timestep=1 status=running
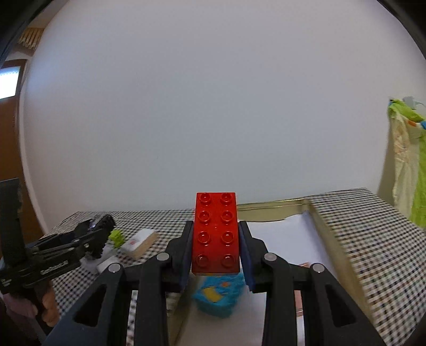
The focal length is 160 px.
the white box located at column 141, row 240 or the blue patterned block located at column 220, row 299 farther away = the white box
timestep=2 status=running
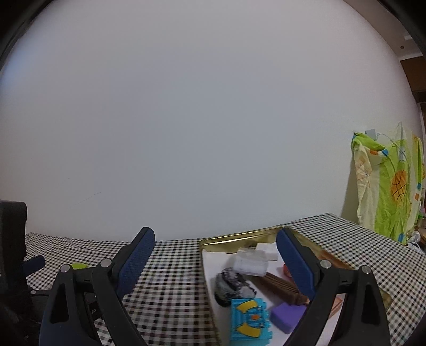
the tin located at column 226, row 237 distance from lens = 0.33m
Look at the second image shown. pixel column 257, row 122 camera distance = 0.40m
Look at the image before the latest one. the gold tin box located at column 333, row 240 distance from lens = 0.21m
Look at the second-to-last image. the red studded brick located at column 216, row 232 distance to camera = 0.11m
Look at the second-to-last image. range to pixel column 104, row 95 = 0.32m
